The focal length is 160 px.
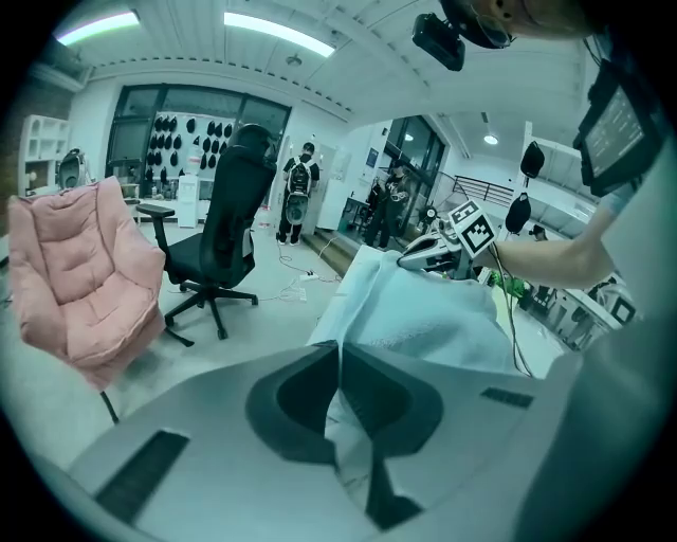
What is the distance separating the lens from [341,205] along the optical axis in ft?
10.50

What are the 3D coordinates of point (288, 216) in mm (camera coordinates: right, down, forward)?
(-737, -754, 2273)

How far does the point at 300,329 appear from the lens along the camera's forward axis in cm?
109.3

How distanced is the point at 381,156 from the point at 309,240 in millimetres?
3040

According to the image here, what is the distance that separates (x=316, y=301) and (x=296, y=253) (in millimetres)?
1080

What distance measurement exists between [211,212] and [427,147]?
7.00 meters

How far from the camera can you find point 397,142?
394.6 cm

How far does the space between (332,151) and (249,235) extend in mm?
2693

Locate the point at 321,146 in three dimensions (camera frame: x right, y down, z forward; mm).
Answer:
(-296, -2150, 2455)

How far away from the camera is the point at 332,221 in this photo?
325.7 centimetres

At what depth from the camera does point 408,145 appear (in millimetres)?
4201

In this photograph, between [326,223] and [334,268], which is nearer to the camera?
[334,268]

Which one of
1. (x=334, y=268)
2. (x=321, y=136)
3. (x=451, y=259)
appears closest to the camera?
(x=451, y=259)

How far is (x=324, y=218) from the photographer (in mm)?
3123

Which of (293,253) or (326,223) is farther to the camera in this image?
(326,223)

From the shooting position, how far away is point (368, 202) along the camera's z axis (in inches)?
156.16

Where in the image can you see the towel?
[423, 317]

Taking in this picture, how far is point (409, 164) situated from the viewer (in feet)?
14.83
